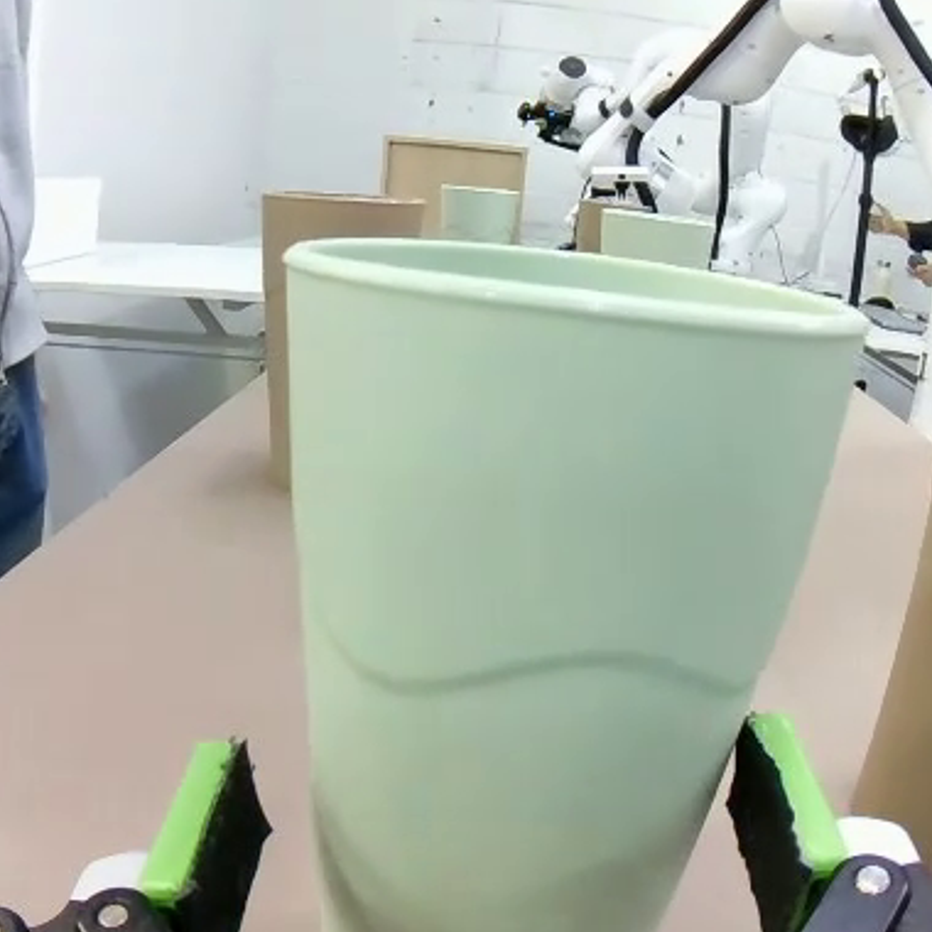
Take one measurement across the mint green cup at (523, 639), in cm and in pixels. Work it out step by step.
Physical size ≈ 6.3 cm
Edges: (306, 645), (775, 634)
Apparent size = sqrt((775 - 306)^2 + (645 - 634)^2) = 469 px
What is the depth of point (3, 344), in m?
0.678
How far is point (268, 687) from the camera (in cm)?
30.7
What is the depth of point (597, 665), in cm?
10.0
